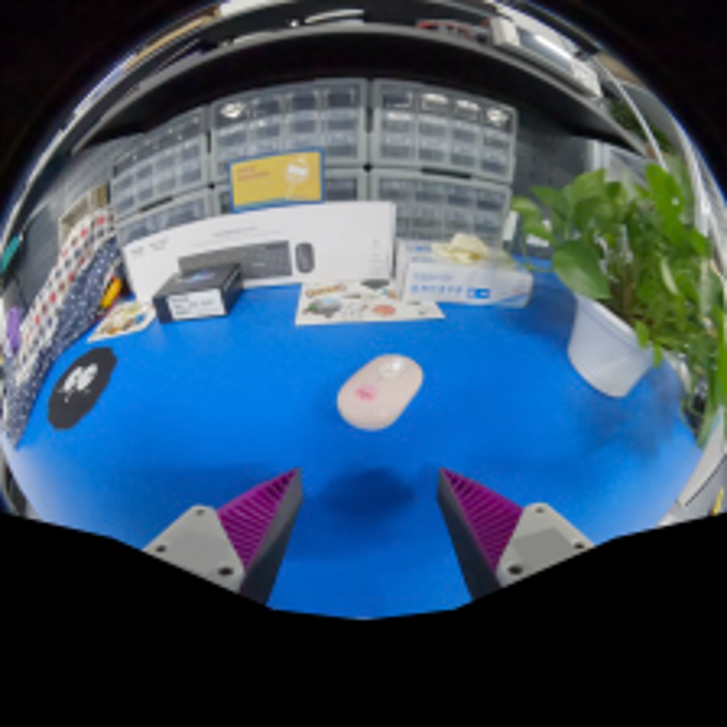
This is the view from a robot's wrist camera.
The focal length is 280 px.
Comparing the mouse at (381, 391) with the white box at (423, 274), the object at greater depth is the white box.
